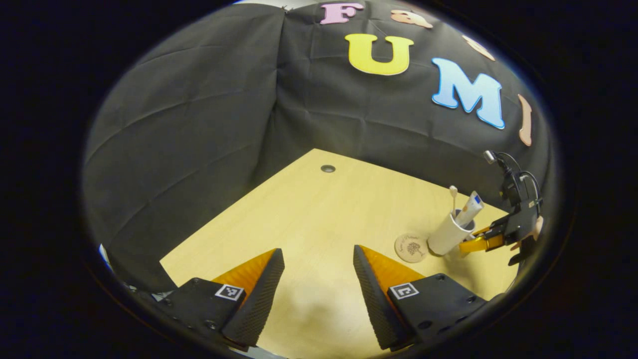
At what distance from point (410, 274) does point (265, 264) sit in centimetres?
11.1

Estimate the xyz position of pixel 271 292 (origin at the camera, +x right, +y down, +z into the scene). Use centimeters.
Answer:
(-3.8, 9.7, 9.0)

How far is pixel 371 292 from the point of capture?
2.96 inches

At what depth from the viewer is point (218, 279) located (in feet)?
0.241

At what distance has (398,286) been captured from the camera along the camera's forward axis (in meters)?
0.066

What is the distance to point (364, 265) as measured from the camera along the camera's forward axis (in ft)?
0.346

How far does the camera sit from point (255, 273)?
0.092 metres

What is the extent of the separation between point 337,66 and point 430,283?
0.683m

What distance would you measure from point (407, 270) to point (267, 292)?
103 mm

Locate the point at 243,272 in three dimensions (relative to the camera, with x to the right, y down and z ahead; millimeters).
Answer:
(-57, 77, 91)

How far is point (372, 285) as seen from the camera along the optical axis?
0.258 ft

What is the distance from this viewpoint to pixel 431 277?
0.064 m

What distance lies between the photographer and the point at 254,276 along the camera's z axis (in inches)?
3.50

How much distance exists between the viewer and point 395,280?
78 millimetres

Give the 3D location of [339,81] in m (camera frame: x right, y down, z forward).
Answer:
(0.071, -0.418, 0.476)

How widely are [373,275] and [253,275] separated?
0.281 ft
